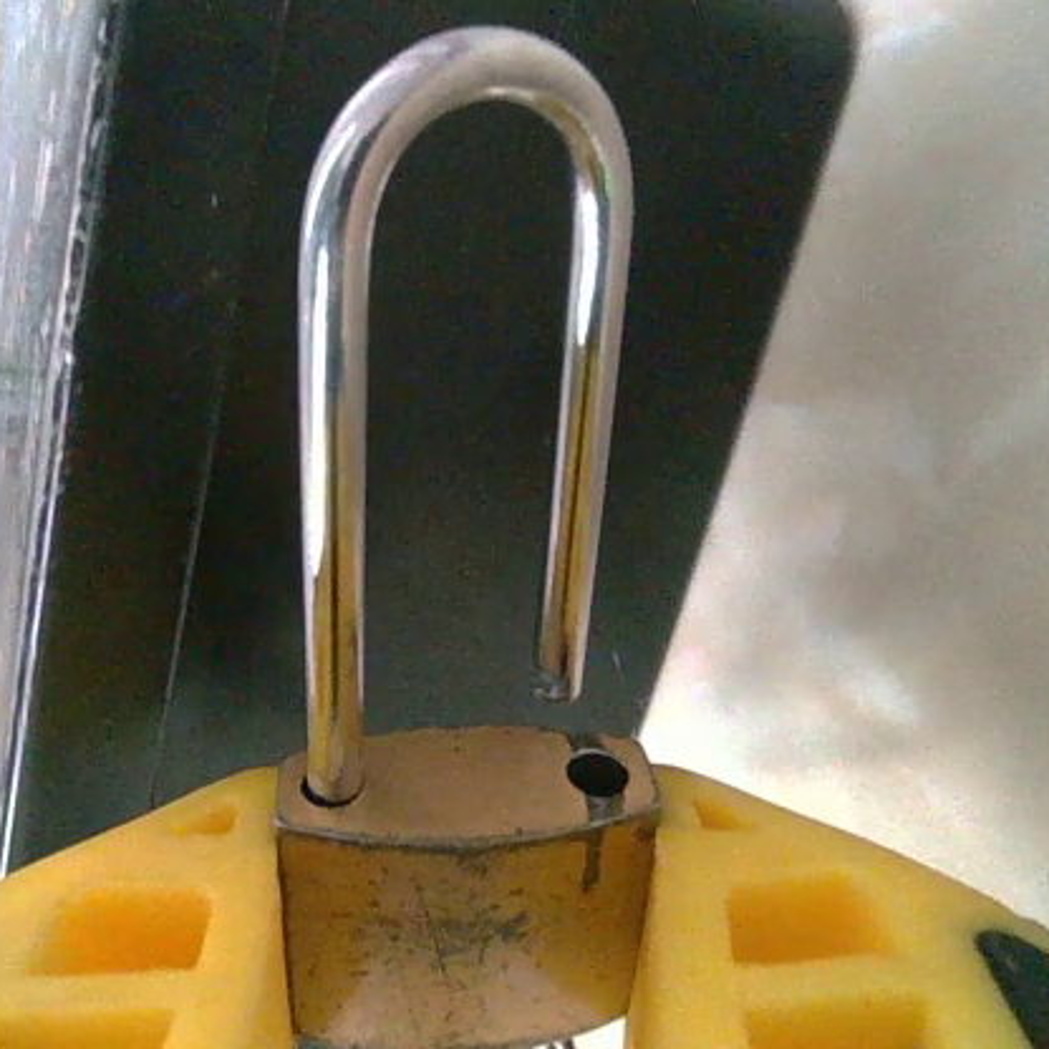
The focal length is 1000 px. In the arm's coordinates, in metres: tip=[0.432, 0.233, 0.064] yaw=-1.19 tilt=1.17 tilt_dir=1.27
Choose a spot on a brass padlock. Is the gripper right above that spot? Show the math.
Brass padlock: at (465, 848)
Going straight down, the gripper lands at: (815, 784)
Gap right in the picture ≈ 0.018 m, ignoring height (the point only appears left of the landing spot because of the viewpoint)
Gap up in the picture ≈ 0.002 m
Picture right, in the arm's axes = (cos(yaw), sin(yaw)) = (cos(-1.19), sin(-1.19)) = (0.372, -0.928)
Picture up, in the arm's axes = (-sin(yaw), cos(yaw)) = (0.928, 0.372)
Move = gap right · picture right + gap up · picture up = 0.018 · (0.372, -0.928) + 0.002 · (0.928, 0.372) = (0.009, -0.016) m
New position = tip + move = (0.432, 0.233) + (0.009, -0.016) = (0.441, 0.217) m
Distance to move = √(0.009² + (-0.016)²) = 0.018 m
Lined up (within 0.02 m)? 0.018 < 0.02, so yes
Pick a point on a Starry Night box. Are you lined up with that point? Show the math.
Starry Night box: at (735, 220)
Going straight down, the gripper lands at: (815, 784)
Gap right in the picture ≈ 0.005 m, ignoring height (the point only appears left of the landing spot because of the viewpoint)
Gap up in the picture ≈ 0.066 m
Picture right, in the arm's axes = (cos(yaw), sin(yaw)) = (cos(-1.19), sin(-1.19)) = (0.372, -0.928)
Picture up, in the arm's axes = (-sin(yaw), cos(yaw)) = (0.928, 0.372)
Move = gap right · picture right + gap up · picture up = 0.005 · (0.372, -0.928) + 0.066 · (0.928, 0.372) = (0.063, 0.020) m
New position = tip + move = (0.432, 0.233) + (0.063, 0.020) = (0.495, 0.253) m
Distance to move = √(0.063² + 0.020²) = 0.066 m
Lined up (within 0.02 m)? 0.066 ≥ 0.02, so no
